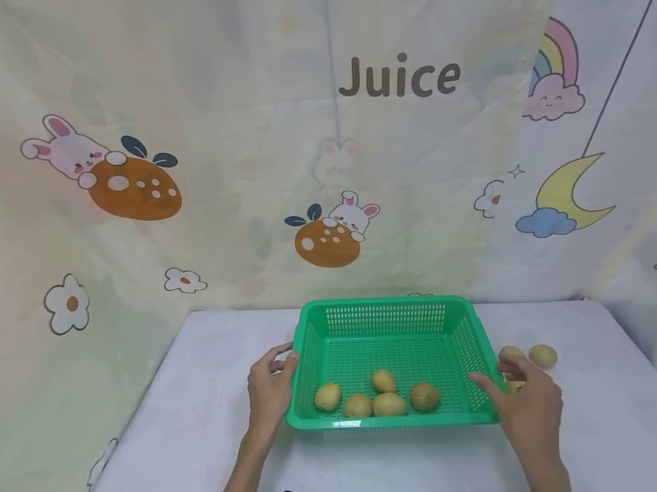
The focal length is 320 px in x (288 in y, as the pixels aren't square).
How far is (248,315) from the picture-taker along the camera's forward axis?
0.824 metres

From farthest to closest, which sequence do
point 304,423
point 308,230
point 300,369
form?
1. point 308,230
2. point 300,369
3. point 304,423

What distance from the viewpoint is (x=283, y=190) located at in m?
0.569

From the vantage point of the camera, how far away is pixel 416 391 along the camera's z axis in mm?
550

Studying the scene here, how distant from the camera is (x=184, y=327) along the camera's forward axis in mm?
780

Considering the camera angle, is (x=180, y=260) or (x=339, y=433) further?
(x=180, y=260)

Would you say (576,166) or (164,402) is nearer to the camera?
(576,166)

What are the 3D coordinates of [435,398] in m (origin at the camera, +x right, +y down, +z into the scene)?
(0.188, 0.301, 0.547)

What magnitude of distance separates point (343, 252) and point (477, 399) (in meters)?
0.387

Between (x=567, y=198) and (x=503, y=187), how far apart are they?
4.80 inches

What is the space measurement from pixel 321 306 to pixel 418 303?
0.666 feet

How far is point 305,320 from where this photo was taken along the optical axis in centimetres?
63.3

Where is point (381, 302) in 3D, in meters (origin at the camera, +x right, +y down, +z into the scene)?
(0.112, 0.132, 0.664)

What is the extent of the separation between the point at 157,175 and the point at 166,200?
51 millimetres

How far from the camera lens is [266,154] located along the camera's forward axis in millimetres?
521

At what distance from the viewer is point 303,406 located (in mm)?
523

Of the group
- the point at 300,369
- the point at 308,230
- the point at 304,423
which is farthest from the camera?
the point at 308,230

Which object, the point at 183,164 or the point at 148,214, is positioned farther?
the point at 148,214

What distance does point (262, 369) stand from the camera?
533 mm

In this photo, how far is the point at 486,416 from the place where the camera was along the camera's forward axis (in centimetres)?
52.6

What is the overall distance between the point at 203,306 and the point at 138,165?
16.42 inches

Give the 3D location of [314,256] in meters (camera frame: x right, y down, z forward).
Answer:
(-0.029, 0.025, 0.675)

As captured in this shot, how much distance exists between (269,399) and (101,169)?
466 mm
